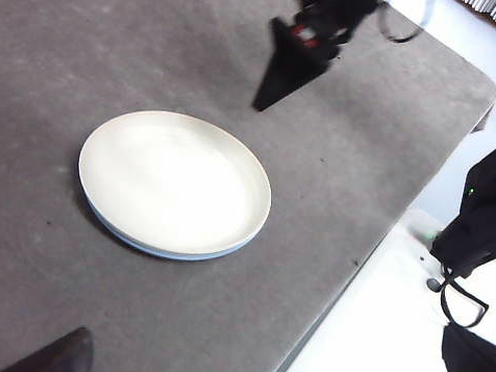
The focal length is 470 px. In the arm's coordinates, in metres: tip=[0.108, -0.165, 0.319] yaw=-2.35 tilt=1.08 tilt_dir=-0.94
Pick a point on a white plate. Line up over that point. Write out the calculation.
White plate: pixel (174, 181)
Going straight down, the gripper lands: below the picture
Offset right in the picture ≈ -0.032 m
Offset up in the picture ≈ 0.325 m
Picture right, in the arm's axes = (cos(yaw), sin(yaw)) = (cos(-2.35), sin(-2.35)) = (-0.703, -0.711)
Picture up, in the arm's axes = (-sin(yaw), cos(yaw)) = (0.711, -0.703)
Move = offset right × picture right + offset up × picture up = -0.032 × (-0.703, -0.711) + 0.325 × (0.711, -0.703) = (0.254, -0.206) m
New position = tip + move = (0.108, -0.165) + (0.254, -0.206) = (0.362, -0.371) m
Distance to move = √(0.254² + (-0.206)²) = 0.327 m
Lined up to begin with (within 0.02 m)? 0.327 ≥ 0.02, so no
